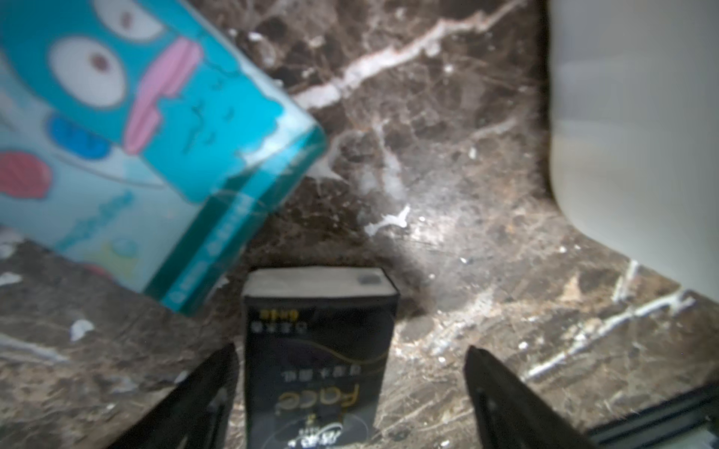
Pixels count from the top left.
what is distance of pixel 620,381 to the camera
Answer in centimeters. Just the number.
17

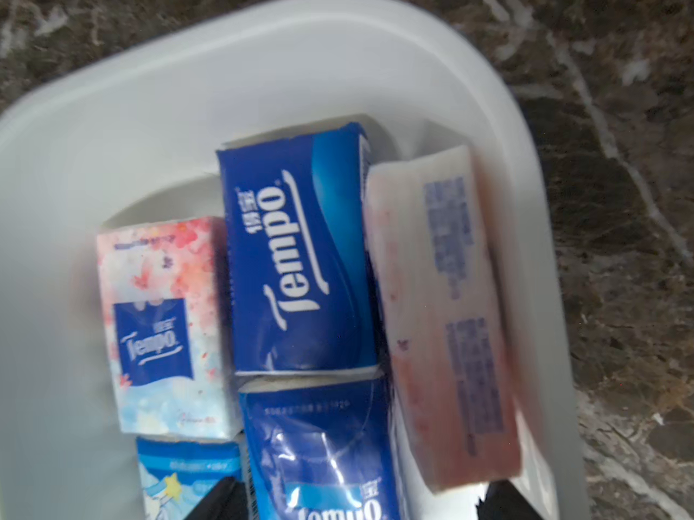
what is distance of pixel 132,76 to the camera
Answer in centimeters. Just the number.
9

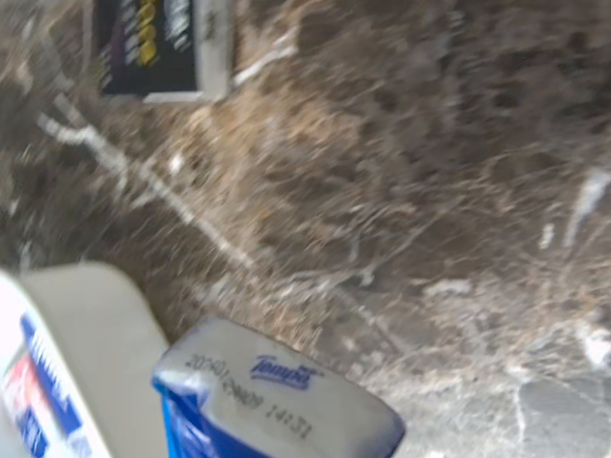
what is distance of pixel 310,440 to the camera
Answer in centimeters. Just the number.
7

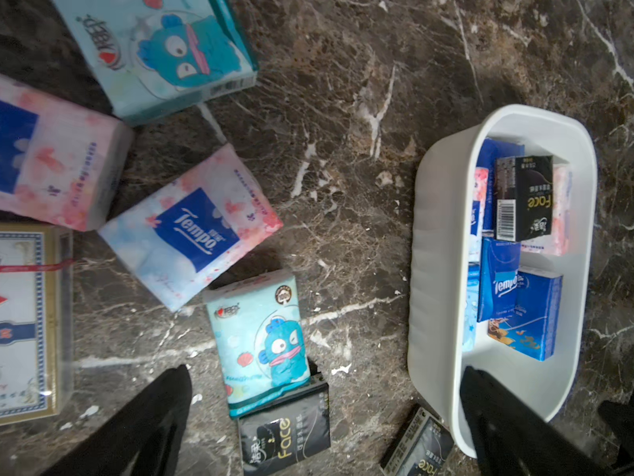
what is distance of pixel 67,302 to the camera
Answer in centimeters. Just the number.
14

